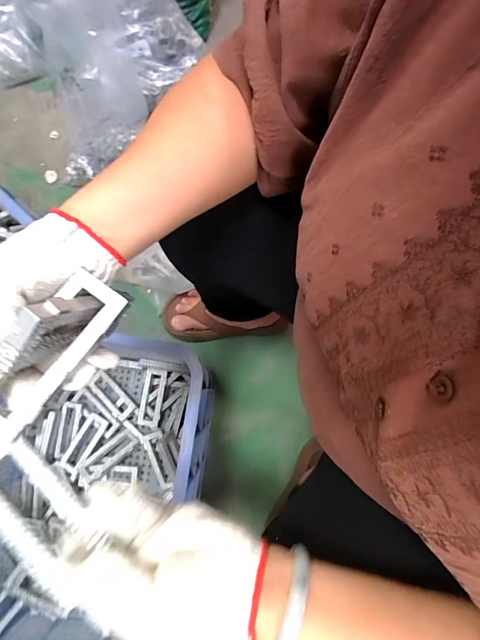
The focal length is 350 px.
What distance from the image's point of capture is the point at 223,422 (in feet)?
2.352

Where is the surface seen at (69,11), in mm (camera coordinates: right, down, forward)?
(-316, -570, 654)

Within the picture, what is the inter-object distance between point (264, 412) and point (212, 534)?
1.669 ft

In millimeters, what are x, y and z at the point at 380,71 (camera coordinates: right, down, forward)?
(67, -119, 169)

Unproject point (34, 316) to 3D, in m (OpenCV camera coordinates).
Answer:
(-0.113, -0.002, 0.194)

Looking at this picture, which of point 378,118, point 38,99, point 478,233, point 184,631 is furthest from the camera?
point 38,99

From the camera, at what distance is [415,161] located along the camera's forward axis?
0.525 ft

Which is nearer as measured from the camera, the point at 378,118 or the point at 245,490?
the point at 378,118

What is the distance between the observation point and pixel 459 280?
156 millimetres

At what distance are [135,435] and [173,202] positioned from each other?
566 mm

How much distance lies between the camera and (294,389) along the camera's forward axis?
2.467 feet

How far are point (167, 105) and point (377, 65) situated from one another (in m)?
0.158

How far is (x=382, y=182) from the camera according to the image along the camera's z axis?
17.3 centimetres

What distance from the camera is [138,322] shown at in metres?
0.744

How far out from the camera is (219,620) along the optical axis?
20.6cm

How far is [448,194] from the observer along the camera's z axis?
0.156m

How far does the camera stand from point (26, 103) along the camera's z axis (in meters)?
0.840

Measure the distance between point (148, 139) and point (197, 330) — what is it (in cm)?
48.4

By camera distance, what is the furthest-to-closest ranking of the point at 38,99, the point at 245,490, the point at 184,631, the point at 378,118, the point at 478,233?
the point at 38,99
the point at 245,490
the point at 184,631
the point at 378,118
the point at 478,233

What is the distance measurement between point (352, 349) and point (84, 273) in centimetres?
18.3

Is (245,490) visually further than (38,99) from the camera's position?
No

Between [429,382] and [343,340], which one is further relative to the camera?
[343,340]

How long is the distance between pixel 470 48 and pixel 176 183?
185mm
